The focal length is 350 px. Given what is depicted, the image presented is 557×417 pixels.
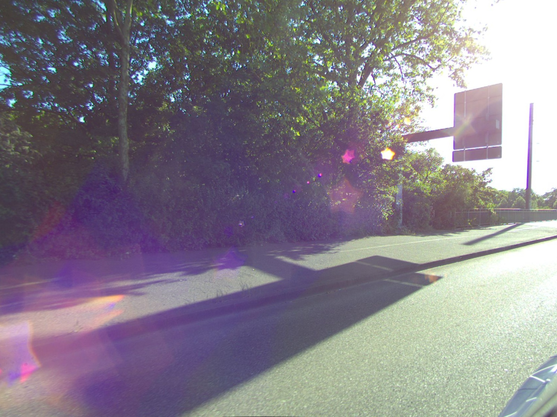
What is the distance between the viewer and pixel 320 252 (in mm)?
9380

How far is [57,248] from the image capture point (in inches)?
284

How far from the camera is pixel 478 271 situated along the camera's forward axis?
326 inches

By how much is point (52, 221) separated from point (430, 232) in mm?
15131

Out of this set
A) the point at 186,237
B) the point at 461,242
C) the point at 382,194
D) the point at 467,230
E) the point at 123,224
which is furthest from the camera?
the point at 467,230

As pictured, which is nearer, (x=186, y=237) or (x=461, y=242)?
(x=186, y=237)

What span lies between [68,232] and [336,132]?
12.4 meters

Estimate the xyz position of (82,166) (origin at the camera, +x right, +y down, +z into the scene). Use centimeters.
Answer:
(-506, -105, 868)

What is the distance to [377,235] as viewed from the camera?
1397cm

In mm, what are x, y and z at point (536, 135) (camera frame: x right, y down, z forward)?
(25066, -6841, 34790)

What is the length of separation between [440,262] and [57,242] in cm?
920

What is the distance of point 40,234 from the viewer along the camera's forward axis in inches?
277

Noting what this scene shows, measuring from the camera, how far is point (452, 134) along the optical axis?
1584 cm

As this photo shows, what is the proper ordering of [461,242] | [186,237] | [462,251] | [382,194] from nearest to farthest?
[186,237] → [462,251] → [461,242] → [382,194]

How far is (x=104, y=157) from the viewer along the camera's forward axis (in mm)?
8644

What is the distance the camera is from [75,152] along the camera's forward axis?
853cm

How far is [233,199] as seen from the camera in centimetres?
992

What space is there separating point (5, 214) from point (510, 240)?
54.7 feet

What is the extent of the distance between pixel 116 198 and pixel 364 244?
24.6ft

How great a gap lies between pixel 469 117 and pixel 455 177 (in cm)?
864

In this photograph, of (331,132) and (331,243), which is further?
(331,132)

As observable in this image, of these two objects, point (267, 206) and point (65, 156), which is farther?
point (65, 156)

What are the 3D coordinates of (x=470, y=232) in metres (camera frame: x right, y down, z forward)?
(9.60, 1.14, 17.77)
